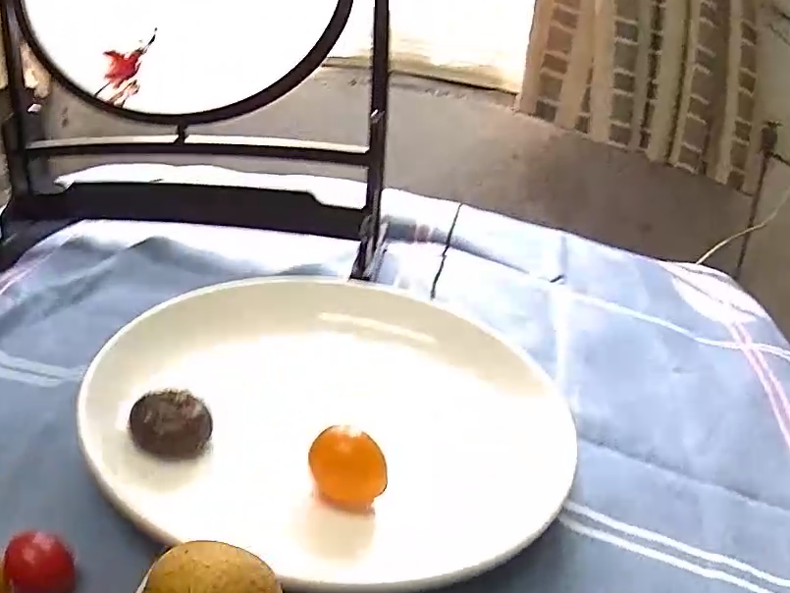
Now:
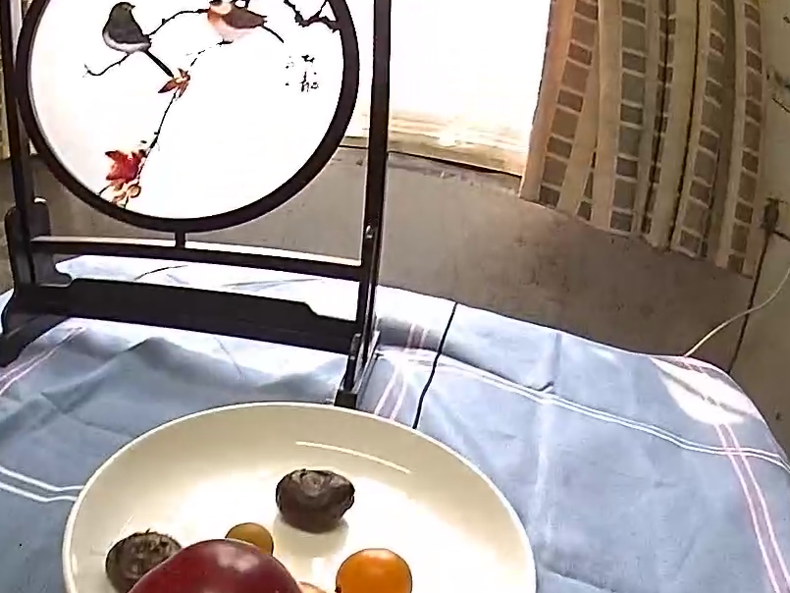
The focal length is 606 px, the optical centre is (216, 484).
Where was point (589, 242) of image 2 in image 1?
[586, 158]
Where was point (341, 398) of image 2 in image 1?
[354, 279]
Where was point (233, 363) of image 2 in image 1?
[239, 257]
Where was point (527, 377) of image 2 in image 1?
[538, 270]
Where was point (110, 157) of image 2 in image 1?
[108, 56]
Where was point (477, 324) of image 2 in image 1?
[483, 223]
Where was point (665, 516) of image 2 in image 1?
[688, 398]
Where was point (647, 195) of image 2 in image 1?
[644, 111]
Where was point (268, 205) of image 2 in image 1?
[272, 94]
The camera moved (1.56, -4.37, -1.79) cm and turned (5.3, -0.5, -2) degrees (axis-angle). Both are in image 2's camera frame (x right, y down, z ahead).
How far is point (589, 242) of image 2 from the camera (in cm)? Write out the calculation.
Match in image 1: (586, 158)
Lens distortion: too large to triangulate
Estimated depth ≈ 89.5 cm
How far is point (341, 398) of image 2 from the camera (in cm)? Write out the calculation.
Match in image 1: (354, 279)
Lens distortion: too large to triangulate
Estimated depth ≈ 46.7 cm
